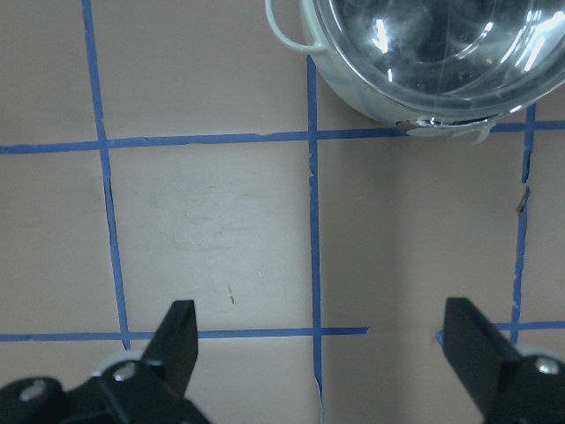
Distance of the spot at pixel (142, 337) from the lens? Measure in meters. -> 0.507 m
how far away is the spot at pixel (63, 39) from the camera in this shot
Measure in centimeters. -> 44.5 cm
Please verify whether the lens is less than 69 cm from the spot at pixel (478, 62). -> yep
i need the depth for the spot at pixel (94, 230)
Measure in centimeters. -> 48.3 cm
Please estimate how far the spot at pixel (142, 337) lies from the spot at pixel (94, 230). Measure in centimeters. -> 14.4 cm
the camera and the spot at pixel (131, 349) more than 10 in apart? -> yep
